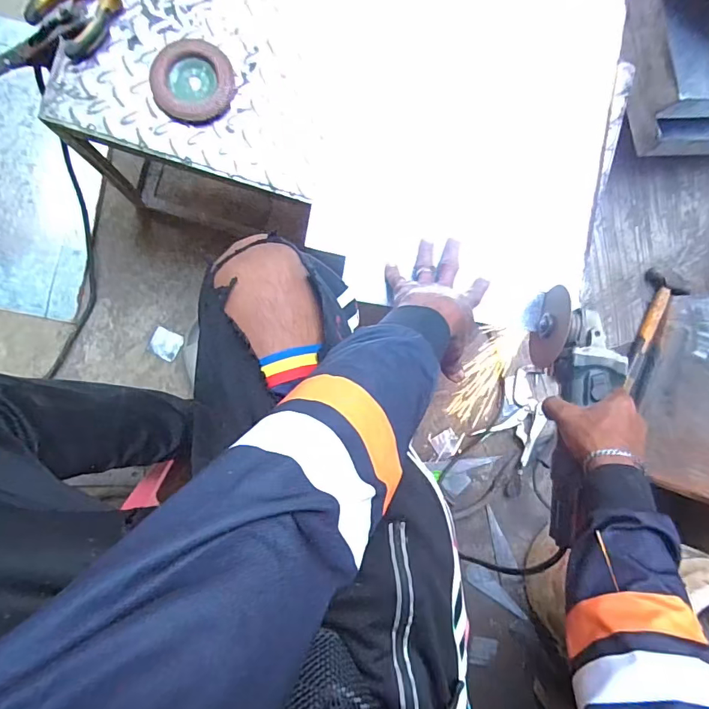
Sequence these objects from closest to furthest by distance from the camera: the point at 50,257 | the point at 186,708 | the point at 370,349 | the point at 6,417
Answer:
the point at 186,708 < the point at 370,349 < the point at 6,417 < the point at 50,257

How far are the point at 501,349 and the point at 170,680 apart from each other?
0.623 meters

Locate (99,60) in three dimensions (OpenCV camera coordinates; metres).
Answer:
(-0.293, -0.339, 0.514)

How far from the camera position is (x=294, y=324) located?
0.336 m

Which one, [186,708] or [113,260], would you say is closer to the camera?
[186,708]

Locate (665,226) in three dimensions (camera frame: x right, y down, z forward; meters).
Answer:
(0.631, -0.260, 0.906)

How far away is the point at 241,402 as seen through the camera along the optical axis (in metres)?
0.323

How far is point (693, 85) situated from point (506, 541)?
913 millimetres

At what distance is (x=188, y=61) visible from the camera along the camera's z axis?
513 millimetres

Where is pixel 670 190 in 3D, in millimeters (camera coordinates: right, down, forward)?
(641, -332, 904)

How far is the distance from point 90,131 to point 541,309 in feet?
1.876

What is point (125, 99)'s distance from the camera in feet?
1.687

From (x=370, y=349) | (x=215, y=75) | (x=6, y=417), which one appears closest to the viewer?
(x=370, y=349)

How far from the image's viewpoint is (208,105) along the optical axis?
51.3 cm

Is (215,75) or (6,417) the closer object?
(6,417)

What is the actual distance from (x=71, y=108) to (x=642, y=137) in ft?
2.893

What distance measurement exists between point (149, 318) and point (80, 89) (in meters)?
0.375

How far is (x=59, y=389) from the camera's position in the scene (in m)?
0.480

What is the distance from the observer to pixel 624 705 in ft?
0.990

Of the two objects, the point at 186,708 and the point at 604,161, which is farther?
the point at 604,161

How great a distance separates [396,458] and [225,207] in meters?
0.680

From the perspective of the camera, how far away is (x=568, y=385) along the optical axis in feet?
1.661

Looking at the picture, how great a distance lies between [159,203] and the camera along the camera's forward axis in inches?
31.48
